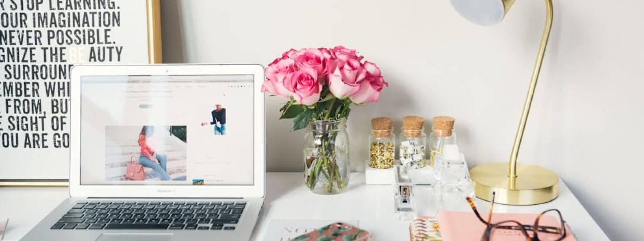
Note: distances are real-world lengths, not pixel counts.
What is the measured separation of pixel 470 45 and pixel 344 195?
391mm

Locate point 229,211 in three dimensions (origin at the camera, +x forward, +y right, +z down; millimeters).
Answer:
(919, -155, 151)

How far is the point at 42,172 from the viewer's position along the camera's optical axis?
3.64 ft

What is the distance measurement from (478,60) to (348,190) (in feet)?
1.21

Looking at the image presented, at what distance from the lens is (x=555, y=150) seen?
1119mm

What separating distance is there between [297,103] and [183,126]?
211 mm

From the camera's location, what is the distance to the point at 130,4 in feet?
3.55

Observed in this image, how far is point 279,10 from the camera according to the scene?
111 cm

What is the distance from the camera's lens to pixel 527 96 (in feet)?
3.25

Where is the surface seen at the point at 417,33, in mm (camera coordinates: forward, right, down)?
(1100, 191, -175)

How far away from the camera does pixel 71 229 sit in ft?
2.83

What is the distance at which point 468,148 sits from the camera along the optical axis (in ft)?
3.75

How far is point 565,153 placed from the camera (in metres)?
1.12

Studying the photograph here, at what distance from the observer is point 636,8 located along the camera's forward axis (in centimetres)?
105

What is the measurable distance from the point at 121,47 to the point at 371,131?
1.73ft

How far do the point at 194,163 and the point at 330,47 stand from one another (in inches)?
14.2

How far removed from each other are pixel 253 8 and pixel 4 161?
590 mm

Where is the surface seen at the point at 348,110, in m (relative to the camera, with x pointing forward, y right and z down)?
(1.03, 0.05, -0.02)
